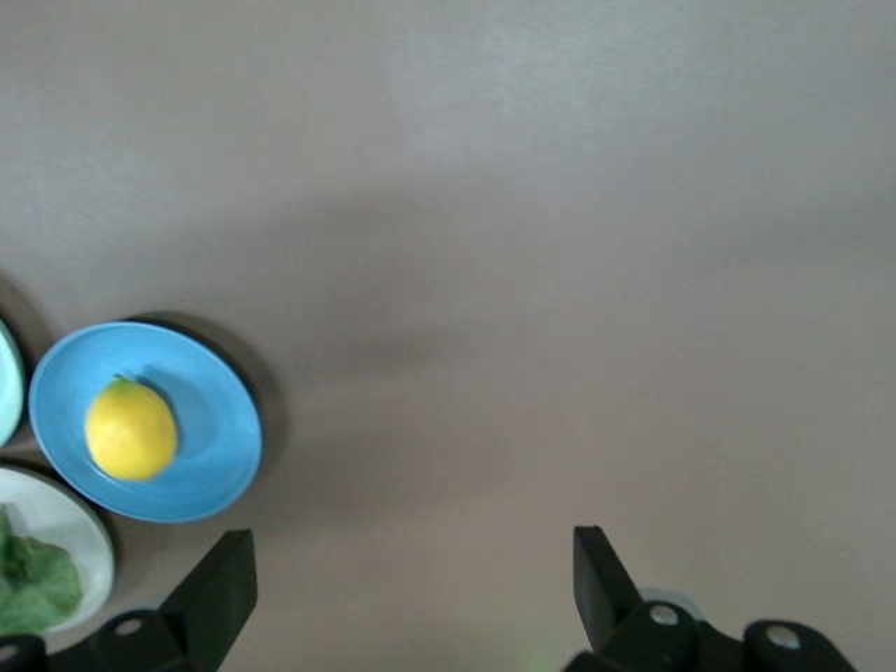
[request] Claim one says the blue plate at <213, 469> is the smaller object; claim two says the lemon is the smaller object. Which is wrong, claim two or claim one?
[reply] claim one
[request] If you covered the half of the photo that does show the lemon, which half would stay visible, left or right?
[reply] right
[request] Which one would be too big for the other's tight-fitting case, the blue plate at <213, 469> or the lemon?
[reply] the blue plate
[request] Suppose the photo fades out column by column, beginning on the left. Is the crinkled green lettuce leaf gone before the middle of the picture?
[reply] yes
